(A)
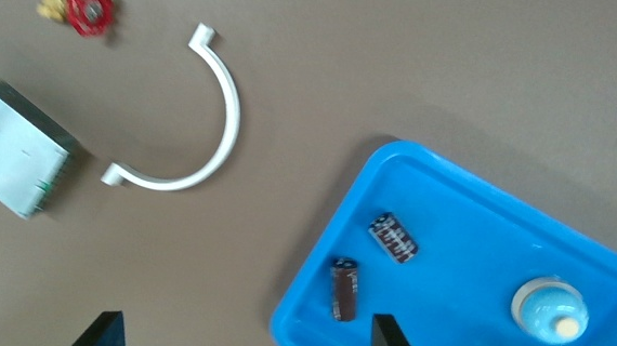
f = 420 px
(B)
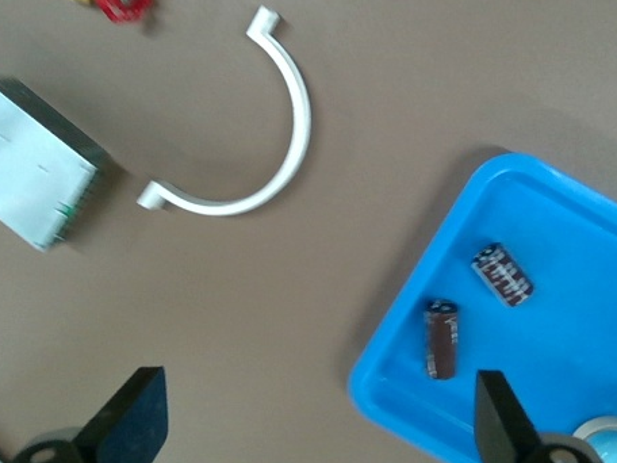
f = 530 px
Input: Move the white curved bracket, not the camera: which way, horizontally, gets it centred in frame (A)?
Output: right
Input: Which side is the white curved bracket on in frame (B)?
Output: left
